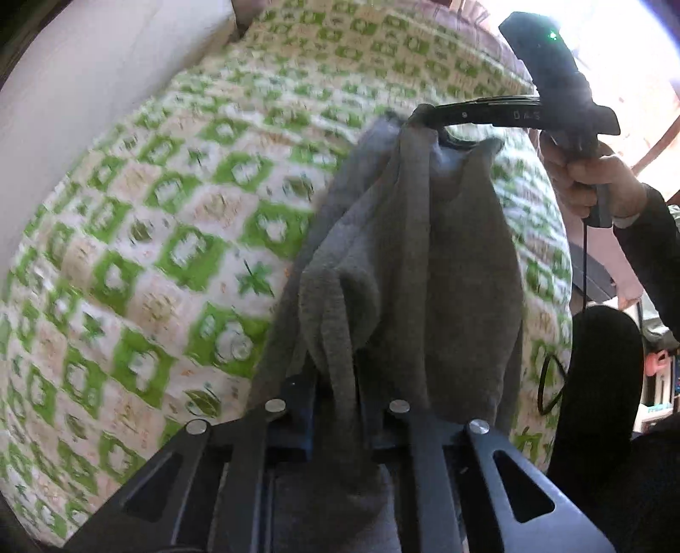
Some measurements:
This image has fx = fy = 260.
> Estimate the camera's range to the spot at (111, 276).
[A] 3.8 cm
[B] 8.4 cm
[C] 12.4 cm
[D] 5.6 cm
C
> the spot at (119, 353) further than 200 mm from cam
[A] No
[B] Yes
A
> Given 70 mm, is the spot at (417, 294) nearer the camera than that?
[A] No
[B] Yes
A
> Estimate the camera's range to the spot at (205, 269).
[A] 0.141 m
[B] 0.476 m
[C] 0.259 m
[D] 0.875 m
A
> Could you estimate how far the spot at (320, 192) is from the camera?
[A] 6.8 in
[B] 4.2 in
A
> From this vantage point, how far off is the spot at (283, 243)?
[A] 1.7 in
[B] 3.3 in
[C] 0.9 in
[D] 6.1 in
D
